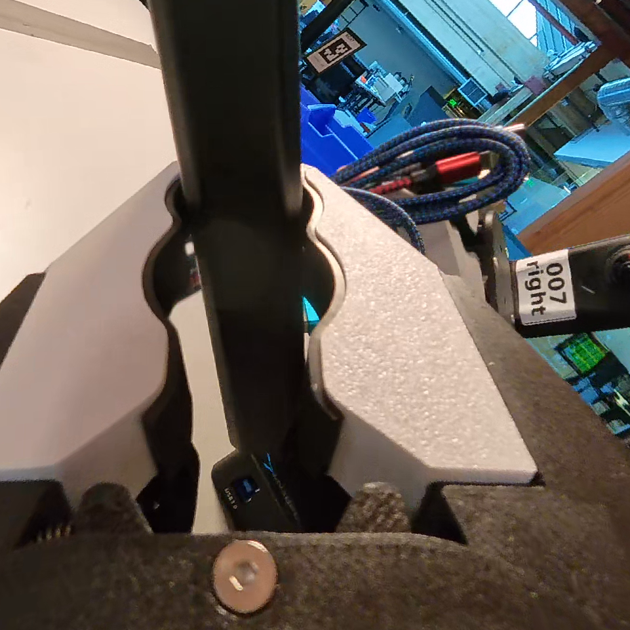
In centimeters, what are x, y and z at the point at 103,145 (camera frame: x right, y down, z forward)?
(-15.2, -12.3, 34.5)

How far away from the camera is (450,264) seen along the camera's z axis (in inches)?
9.17

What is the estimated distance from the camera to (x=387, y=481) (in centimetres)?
7.2

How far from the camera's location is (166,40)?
0.07 meters

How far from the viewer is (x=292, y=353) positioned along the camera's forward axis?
138mm

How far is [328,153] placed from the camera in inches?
18.83

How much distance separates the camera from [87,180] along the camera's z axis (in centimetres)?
30.1

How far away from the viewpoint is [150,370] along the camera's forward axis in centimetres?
7.6

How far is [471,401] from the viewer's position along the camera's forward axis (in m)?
0.08

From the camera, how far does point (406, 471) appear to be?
7.1cm
